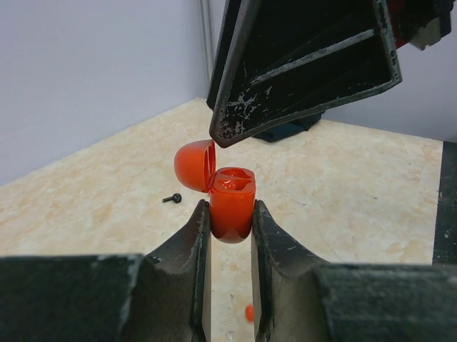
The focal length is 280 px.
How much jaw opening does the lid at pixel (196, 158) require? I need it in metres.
0.019 m.
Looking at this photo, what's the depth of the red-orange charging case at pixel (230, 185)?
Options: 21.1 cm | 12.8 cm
12.8 cm
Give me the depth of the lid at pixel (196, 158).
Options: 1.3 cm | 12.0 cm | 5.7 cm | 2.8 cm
12.0 cm
